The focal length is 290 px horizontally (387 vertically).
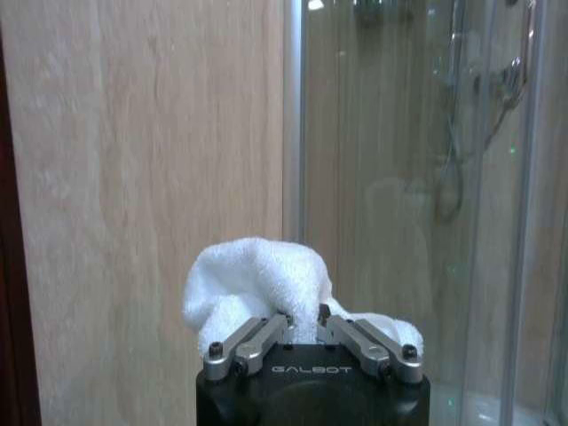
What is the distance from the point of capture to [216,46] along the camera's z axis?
1.349 feet

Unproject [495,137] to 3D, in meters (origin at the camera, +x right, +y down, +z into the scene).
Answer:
(0.384, -0.112, 0.538)

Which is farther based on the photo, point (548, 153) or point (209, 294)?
point (548, 153)

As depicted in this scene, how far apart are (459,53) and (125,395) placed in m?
0.68

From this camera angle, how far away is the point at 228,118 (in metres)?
0.45

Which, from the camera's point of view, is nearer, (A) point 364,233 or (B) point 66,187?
(B) point 66,187

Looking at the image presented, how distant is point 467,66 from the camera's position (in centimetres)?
54.9

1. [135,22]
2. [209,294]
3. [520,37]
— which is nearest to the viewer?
[209,294]

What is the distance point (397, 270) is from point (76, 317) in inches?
22.35

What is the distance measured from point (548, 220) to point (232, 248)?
61.0 centimetres

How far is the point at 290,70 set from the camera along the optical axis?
620mm

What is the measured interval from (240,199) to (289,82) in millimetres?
252

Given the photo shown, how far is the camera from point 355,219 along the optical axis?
25.98 inches

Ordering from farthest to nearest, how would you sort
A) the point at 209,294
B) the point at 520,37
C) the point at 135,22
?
the point at 520,37
the point at 135,22
the point at 209,294

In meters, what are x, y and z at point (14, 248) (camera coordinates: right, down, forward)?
(-0.214, 0.018, 0.222)

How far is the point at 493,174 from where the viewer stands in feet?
1.79

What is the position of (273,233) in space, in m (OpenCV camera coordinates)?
(-0.033, 0.026, 0.603)

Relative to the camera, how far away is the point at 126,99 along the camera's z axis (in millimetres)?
299

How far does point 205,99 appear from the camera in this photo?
40.1cm

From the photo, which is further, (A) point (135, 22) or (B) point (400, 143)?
(B) point (400, 143)

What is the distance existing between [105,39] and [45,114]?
7.8 cm

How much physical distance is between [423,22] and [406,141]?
0.580ft

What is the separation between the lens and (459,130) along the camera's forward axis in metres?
0.56
